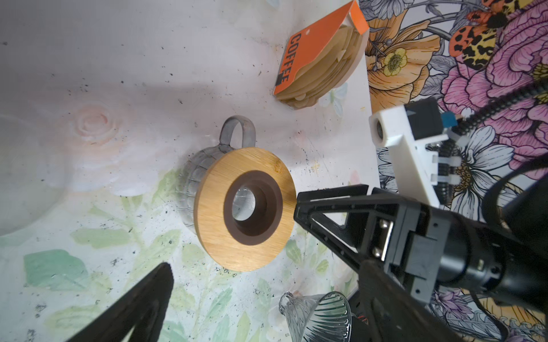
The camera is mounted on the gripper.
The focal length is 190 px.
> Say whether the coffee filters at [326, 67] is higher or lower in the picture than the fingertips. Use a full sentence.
The coffee filters at [326, 67] is higher in the picture.
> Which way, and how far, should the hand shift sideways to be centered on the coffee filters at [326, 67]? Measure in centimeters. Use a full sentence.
Lining my fingers up with the coffee filters at [326, 67] takes a sideways move of 9.5 centimeters right.
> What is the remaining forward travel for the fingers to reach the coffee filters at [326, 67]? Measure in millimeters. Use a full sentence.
In the gripper's forward direction, the gap from the tips to the coffee filters at [326, 67] measures 265 millimeters.
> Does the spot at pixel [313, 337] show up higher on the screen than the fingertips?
No.
